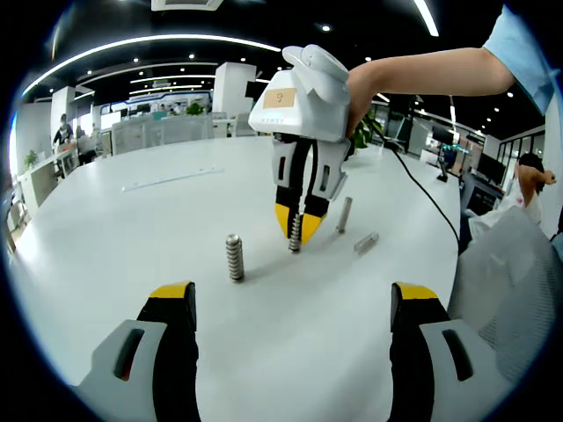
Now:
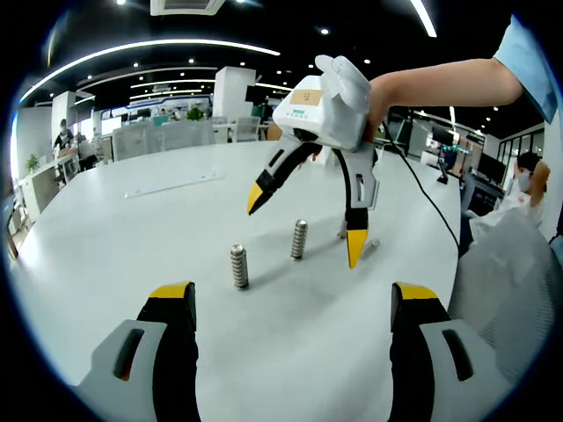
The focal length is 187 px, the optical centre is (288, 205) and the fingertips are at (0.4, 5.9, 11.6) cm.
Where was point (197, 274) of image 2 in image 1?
[194, 268]
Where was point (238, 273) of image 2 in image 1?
[234, 265]
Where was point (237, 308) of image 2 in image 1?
[233, 301]
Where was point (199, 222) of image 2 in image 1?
[196, 215]
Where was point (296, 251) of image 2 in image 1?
[294, 244]
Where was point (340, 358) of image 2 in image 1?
[338, 355]
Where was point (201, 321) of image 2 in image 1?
[200, 319]
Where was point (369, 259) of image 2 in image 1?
[367, 253]
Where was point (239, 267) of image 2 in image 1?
[235, 258]
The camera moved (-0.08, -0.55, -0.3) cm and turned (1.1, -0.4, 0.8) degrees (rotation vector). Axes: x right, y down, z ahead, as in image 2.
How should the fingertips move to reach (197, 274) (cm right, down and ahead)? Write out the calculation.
In image 1: (194, 268)
Lens distortion: too large to triangulate
Estimated depth ≈ 19.6 cm
Right of the camera ≈ -11.1 cm
Down from the camera ≈ 8.4 cm
From the fingertips = (right, down, depth) - fingertips = (-11.1, 8.4, 19.6) - (0.4, 5.9, 11.6) = (-11.5, 2.5, 8.0) cm
Would closing now pinch that exact spot? no
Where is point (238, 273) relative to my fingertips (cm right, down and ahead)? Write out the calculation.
In image 1: (234, 265)
Lens distortion: small
Without the rotation = (234, 265) rotated by (-1.1, 0.4, -0.8) degrees = (236, 270)
Parallax in y = 270 - 273 = -3 px, too small to triangulate
Estimated depth ≈ 17.6 cm
Right of the camera ≈ -5.1 cm
Down from the camera ≈ 7.0 cm
From the fingertips = (right, down, depth) - fingertips = (-5.1, 7.0, 17.6) - (0.4, 5.9, 11.6) = (-5.5, 1.1, 6.0) cm
Would closing now pinch that exact spot? no
